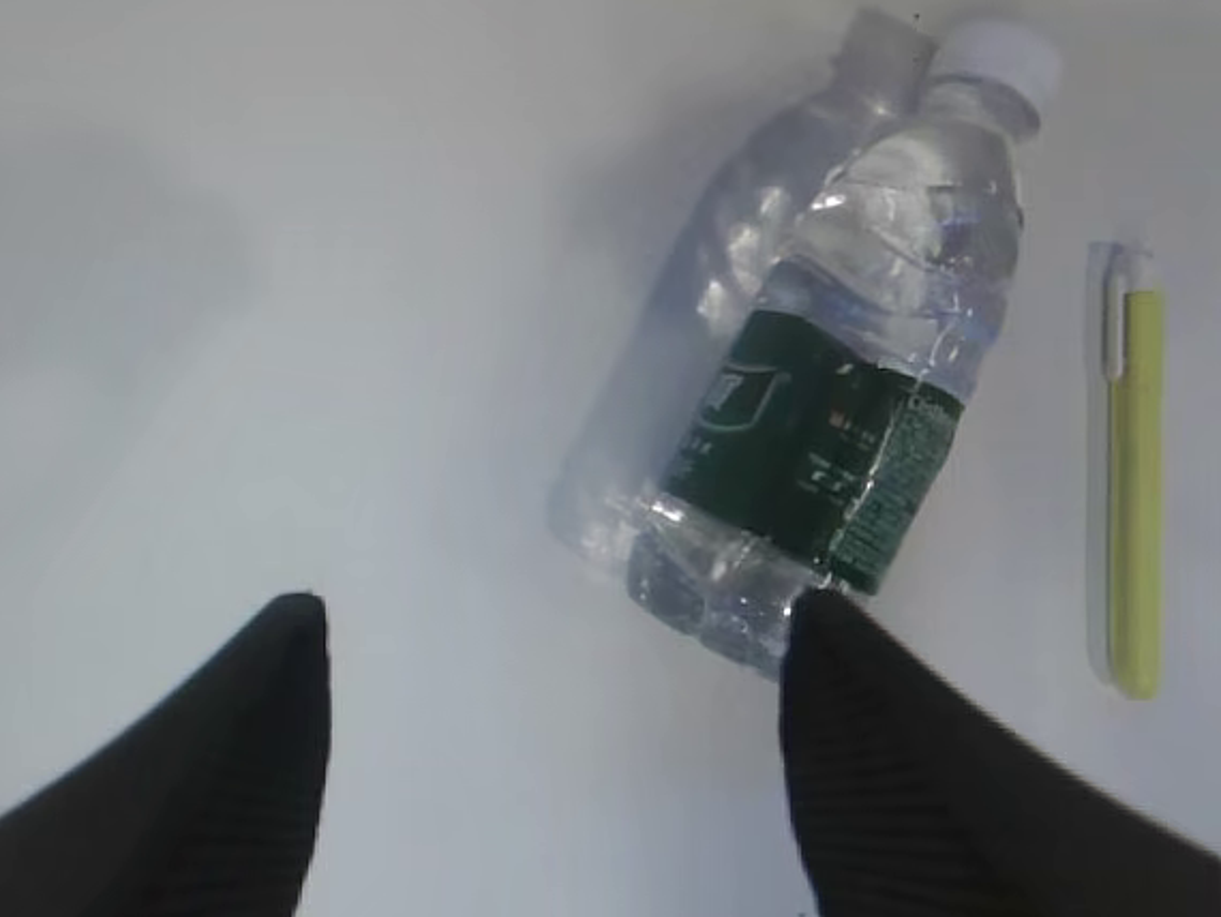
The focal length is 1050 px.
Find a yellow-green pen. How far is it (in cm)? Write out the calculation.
Pixel: (1132, 476)
Opposite edges: (1125, 241), (1125, 695)
Size in the image = 695 − 241 = 454 px
Actual size ≈ 13.3 cm
Distance from the camera = focal length × actual size / size in the image = 1050 × 13.3 / 454 = 30.8 cm
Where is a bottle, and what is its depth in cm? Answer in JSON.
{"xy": [847, 380], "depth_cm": 25.2}
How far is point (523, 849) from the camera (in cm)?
30.1
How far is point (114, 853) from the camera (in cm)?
7.1
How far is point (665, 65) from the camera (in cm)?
30.9
